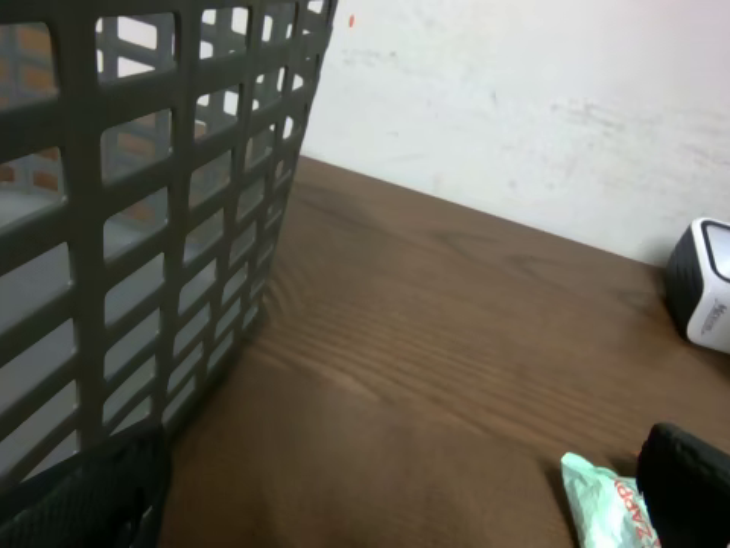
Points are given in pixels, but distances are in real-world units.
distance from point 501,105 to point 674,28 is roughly 18 centimeters
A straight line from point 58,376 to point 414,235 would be 41 centimeters long.
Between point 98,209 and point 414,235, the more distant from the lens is point 414,235.
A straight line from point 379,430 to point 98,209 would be 23 centimeters long.
